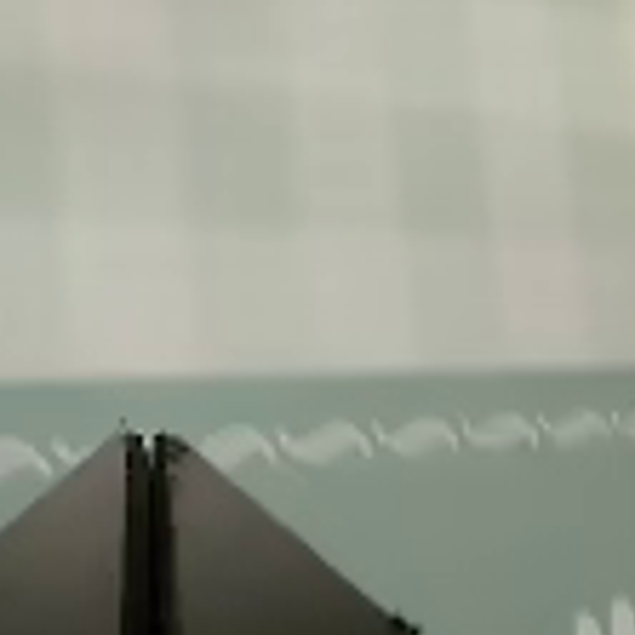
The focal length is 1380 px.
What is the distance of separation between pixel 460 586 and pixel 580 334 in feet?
0.32

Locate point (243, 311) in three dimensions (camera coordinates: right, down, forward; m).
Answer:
(-0.020, -0.002, 0.375)

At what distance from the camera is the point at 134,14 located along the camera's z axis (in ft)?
1.20

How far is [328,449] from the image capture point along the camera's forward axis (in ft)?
1.27

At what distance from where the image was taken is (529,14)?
1.528 ft

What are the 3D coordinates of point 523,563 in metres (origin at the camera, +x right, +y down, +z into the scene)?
(0.062, 0.074, 0.428)

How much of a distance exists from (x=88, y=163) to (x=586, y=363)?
0.19 meters

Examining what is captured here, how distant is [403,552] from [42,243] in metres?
0.14

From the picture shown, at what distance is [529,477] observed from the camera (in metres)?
0.43

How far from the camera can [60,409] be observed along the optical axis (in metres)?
0.34

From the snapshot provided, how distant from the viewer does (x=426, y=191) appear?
42.4cm

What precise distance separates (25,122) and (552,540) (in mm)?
211

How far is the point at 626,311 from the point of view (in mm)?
475

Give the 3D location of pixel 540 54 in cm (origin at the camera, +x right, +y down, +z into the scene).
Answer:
(7.4, -8.8, 46.7)

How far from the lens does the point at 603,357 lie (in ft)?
1.52

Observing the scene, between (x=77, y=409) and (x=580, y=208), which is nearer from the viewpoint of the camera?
(x=77, y=409)

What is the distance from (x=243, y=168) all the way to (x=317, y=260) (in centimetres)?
3.5

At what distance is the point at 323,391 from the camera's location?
1.275ft

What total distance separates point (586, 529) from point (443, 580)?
0.06 m
